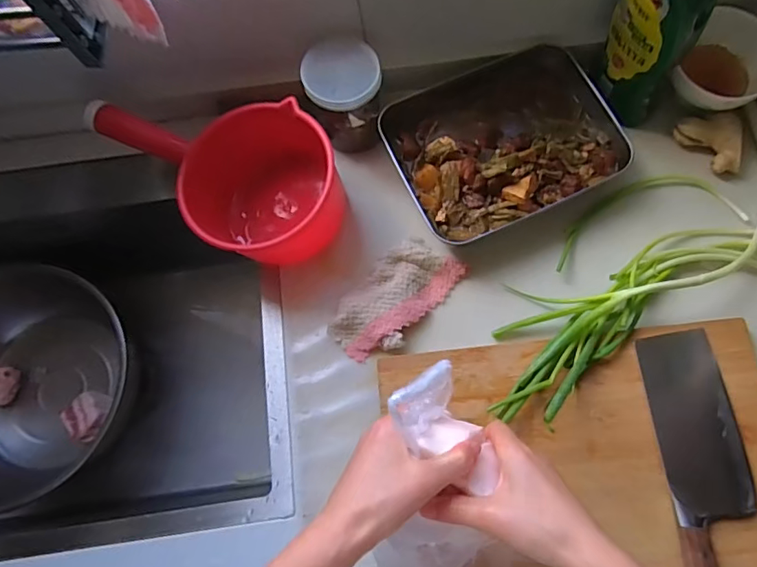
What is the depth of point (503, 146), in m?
0.597
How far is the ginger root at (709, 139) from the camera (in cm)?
62.6
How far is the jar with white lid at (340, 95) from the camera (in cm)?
59.9
